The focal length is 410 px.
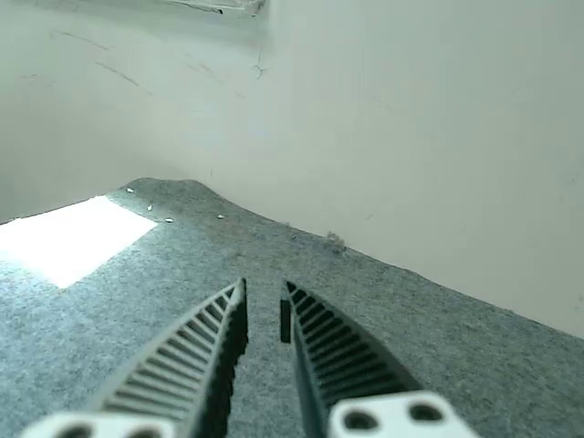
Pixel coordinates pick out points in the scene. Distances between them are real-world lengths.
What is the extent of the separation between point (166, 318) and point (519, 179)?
347 millimetres

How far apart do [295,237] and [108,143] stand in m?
0.388

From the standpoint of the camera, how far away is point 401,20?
15.91 inches

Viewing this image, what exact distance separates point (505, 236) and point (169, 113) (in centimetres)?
44.8

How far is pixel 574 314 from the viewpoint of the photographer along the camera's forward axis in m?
0.418

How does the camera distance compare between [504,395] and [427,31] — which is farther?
[427,31]

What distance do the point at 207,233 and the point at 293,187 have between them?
0.152 metres

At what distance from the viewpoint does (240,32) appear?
0.485m

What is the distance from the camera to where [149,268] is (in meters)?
0.349

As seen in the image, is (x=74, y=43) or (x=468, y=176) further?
(x=74, y=43)

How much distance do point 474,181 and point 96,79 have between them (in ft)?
1.768

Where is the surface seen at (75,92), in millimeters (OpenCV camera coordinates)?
(-335, -200, 643)

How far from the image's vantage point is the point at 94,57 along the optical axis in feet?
1.959

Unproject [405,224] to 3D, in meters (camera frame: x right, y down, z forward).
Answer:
(0.132, 0.004, 0.475)

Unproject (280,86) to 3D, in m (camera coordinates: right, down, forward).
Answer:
(-0.012, -0.160, 0.487)

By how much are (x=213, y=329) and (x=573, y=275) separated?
1.401 ft

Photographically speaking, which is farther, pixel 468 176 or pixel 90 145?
pixel 90 145

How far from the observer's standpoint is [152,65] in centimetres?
55.7

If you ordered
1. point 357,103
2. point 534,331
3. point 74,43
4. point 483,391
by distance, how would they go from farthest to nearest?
point 74,43
point 357,103
point 534,331
point 483,391

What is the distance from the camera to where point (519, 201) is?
1.343 feet

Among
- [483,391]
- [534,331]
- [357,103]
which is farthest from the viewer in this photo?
[357,103]

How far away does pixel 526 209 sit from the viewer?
16.12 inches

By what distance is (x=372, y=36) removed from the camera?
42.1 cm
